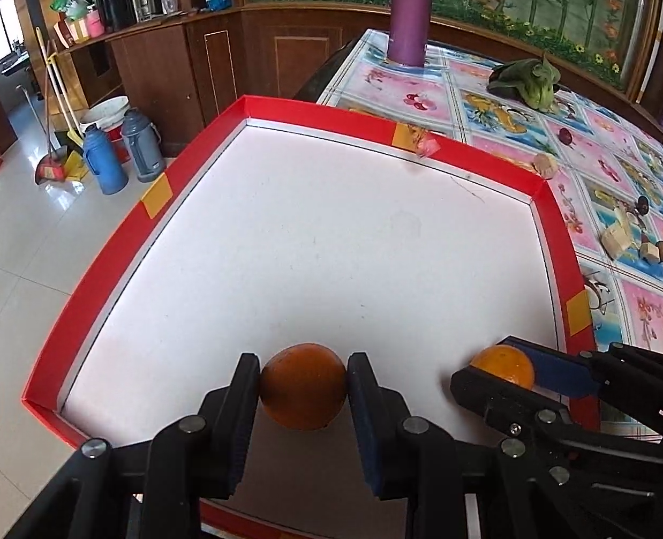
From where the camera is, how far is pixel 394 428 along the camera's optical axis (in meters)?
0.08

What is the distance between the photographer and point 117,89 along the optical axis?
4.729 ft

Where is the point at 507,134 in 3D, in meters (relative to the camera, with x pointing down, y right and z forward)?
(-0.158, 0.209, 0.322)

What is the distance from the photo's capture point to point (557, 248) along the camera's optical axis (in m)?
0.19

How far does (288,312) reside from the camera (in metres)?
0.15

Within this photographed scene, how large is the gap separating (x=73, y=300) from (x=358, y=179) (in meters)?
0.19

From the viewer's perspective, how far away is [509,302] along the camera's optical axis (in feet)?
0.57

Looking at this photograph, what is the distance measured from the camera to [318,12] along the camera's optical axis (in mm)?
984

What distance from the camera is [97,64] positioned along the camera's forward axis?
123.4 centimetres

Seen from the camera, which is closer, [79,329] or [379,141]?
[79,329]

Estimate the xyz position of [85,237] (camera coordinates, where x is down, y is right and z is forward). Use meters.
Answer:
(-0.156, -1.081, 1.161)

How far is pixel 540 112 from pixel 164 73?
1.39 metres

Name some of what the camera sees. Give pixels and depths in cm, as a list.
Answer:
- tray [154, 197]: 16.5 cm
- counter [507, 110]: 37.2 cm
- orange [303, 393]: 10.3 cm

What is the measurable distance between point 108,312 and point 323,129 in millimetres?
202

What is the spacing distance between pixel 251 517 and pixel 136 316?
4.33 inches

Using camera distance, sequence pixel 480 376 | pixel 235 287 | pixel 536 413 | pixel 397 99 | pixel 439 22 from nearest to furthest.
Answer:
pixel 536 413
pixel 480 376
pixel 235 287
pixel 397 99
pixel 439 22

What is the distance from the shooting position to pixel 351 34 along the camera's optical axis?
1.05 m
